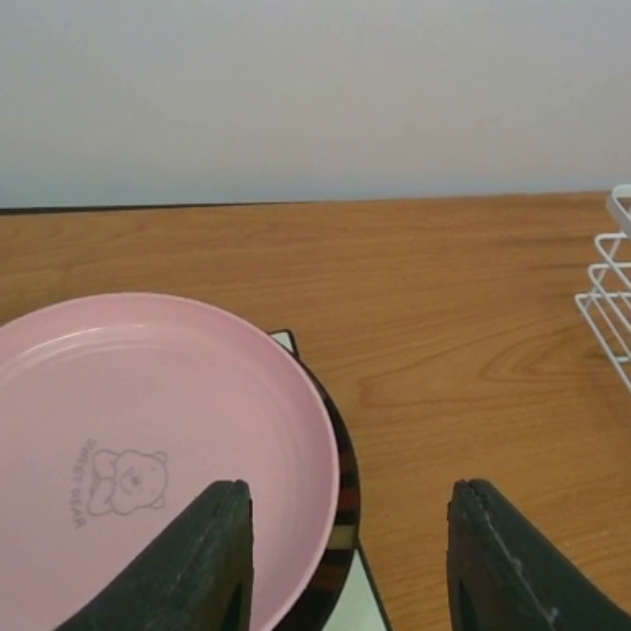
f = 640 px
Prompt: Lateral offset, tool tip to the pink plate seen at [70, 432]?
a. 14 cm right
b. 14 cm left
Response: b

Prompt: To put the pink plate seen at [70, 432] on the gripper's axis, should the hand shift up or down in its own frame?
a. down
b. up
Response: a

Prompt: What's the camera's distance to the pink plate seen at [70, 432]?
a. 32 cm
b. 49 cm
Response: a

